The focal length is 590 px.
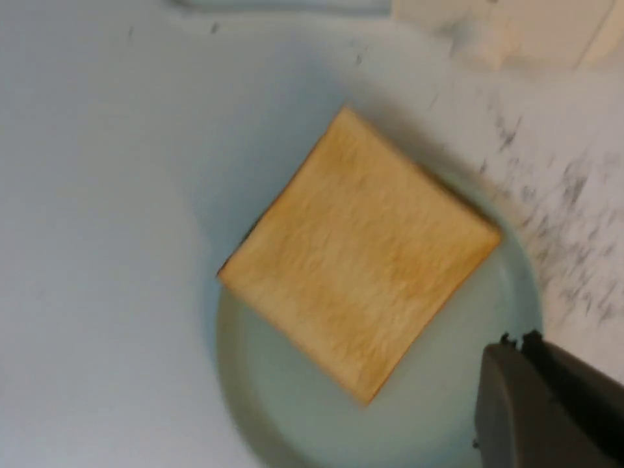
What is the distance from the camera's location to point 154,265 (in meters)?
0.39

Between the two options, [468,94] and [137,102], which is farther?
[137,102]

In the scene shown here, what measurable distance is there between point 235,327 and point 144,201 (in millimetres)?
109

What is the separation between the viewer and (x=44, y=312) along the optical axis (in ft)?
1.28

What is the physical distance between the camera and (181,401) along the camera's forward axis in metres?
0.37

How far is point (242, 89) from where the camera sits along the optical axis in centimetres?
40.1

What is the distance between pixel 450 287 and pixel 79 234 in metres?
0.25

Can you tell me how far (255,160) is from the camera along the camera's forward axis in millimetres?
390

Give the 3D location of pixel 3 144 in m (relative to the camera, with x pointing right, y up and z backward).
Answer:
(-0.224, 0.065, -0.423)

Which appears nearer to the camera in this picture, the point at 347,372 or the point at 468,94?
the point at 347,372

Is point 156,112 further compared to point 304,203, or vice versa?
point 156,112

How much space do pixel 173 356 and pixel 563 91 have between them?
29.1cm

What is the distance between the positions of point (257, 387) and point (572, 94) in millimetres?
261

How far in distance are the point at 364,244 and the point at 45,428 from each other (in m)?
0.24

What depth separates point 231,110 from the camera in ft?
1.31

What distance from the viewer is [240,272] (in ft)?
1.09

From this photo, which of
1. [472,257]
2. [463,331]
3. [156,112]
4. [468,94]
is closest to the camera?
[472,257]

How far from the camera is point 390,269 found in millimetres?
319

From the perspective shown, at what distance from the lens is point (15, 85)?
0.43m

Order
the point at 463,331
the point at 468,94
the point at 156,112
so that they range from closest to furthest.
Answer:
the point at 463,331, the point at 468,94, the point at 156,112

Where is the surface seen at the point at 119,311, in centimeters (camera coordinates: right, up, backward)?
(-12.7, -5.1, -38.4)

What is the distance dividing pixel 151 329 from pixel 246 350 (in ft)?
0.22

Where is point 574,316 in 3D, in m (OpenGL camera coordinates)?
(0.150, -0.047, -0.345)
